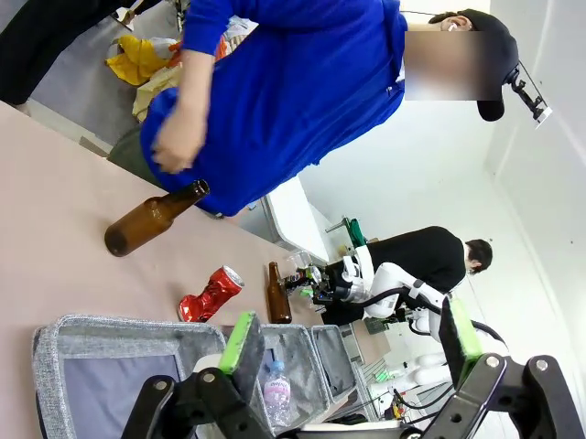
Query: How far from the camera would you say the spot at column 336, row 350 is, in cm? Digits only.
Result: 104
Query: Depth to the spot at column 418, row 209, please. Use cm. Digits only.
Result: 366
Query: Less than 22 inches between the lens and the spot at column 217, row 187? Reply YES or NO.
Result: NO
